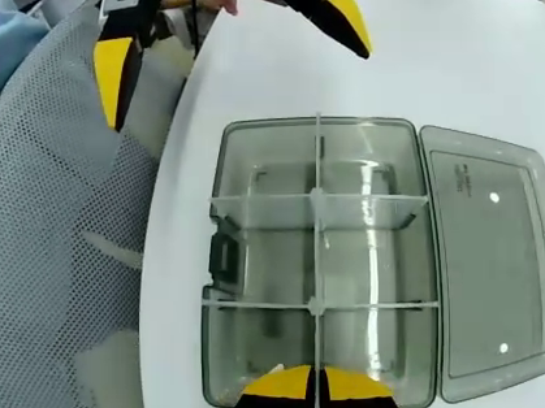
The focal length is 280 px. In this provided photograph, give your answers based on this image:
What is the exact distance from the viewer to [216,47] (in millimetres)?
282

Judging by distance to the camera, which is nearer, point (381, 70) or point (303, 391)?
point (303, 391)

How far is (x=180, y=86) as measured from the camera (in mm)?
265

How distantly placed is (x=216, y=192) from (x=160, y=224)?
82mm

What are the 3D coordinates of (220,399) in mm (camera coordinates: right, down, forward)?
(-29, 92, 107)

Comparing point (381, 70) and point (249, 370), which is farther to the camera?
point (381, 70)

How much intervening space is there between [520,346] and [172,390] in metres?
0.24

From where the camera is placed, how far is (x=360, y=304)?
0.493ft

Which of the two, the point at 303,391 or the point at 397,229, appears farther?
the point at 397,229

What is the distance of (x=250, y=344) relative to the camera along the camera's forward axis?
0.16m

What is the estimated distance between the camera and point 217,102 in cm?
24.1

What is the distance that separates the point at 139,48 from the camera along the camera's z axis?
0.391 ft

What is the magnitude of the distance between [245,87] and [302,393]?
0.793 feet

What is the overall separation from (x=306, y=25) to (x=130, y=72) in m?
0.23

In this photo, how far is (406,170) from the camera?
0.16 meters

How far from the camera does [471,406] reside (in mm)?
108

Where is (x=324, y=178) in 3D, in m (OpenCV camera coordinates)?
(0.035, -0.018, 0.187)
